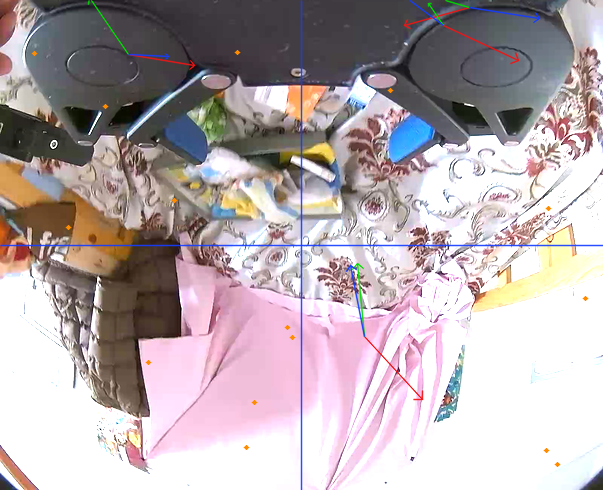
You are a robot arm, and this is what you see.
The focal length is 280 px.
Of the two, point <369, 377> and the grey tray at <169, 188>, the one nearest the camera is the grey tray at <169, 188>.
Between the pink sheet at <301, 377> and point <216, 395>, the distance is 373mm.
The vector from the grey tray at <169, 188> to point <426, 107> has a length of 596mm.
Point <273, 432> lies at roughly 971mm from the camera.
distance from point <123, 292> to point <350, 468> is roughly 1151mm
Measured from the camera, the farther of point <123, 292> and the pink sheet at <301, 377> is the pink sheet at <301, 377>.
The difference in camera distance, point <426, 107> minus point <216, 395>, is -939mm.
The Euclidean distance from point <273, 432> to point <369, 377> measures 477mm.
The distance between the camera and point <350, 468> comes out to 887mm.
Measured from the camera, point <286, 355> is 1035mm away.
